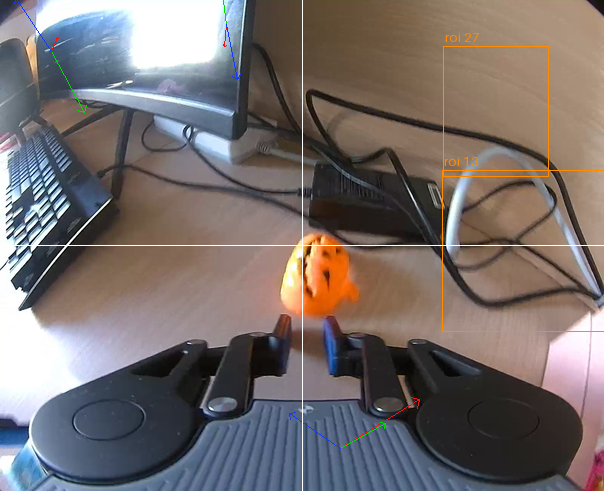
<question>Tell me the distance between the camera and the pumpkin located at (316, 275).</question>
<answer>15.8 centimetres</answer>
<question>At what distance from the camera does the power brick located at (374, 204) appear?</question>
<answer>19.3 centimetres</answer>
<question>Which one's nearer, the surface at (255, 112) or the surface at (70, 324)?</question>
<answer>the surface at (70, 324)</answer>
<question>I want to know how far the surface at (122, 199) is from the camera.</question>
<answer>22.6 centimetres</answer>
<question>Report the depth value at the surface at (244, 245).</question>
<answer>20.0 centimetres</answer>
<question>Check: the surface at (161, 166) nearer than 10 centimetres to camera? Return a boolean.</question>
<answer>false</answer>
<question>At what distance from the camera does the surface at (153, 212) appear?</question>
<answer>21.7 centimetres</answer>
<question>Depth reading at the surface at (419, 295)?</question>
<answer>18.1 centimetres</answer>
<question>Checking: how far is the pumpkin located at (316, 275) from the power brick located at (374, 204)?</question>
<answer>7.2 centimetres</answer>
